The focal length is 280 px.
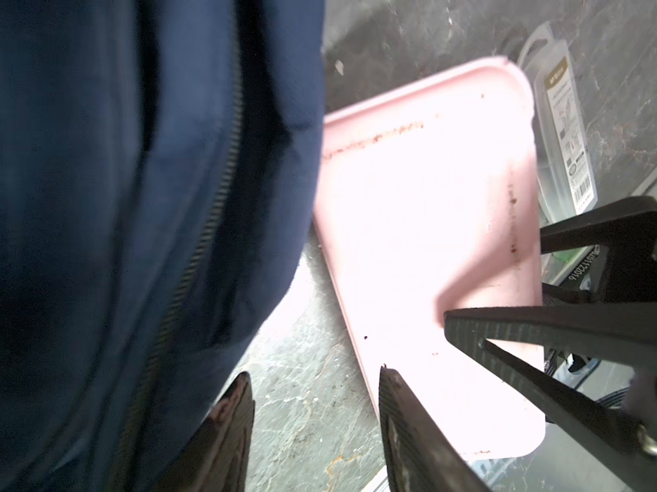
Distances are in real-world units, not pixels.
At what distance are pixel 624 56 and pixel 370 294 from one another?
0.977 feet

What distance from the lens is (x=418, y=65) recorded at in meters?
0.148

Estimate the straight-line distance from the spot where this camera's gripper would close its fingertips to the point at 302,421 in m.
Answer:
0.093

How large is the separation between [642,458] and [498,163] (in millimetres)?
92

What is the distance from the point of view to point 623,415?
91 mm

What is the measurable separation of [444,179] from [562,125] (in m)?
0.143

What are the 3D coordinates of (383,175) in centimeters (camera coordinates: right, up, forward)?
(2.2, 2.6, 10.9)

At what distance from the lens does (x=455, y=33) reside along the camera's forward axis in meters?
0.154

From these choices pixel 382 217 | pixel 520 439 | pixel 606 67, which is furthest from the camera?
pixel 606 67

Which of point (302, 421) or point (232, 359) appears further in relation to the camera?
point (302, 421)

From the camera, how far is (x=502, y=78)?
0.315 feet

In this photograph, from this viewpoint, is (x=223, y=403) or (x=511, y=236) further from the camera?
(x=511, y=236)

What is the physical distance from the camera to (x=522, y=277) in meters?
0.122

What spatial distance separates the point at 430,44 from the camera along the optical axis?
149 millimetres

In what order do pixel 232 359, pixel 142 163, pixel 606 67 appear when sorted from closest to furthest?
pixel 142 163
pixel 232 359
pixel 606 67

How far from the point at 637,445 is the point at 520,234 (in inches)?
2.65

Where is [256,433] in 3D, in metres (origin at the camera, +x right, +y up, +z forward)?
(-0.041, -0.099, 0.158)

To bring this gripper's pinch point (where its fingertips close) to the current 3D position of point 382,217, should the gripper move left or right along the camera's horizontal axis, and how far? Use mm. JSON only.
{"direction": "right", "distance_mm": 27}

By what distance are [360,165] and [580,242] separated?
0.375 ft

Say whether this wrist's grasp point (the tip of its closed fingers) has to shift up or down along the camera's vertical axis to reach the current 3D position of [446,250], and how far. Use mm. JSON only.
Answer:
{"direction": "up", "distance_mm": 46}

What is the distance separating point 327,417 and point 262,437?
0.041 metres

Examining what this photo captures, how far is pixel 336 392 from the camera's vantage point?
178 mm

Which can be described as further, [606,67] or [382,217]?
[606,67]

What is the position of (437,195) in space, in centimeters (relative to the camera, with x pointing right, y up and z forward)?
(4.3, 1.9, 11.1)

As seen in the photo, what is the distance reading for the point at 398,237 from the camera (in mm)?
119

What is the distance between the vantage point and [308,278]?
0.151 m

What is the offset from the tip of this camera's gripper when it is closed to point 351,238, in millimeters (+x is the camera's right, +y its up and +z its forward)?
(14, 51, 23)
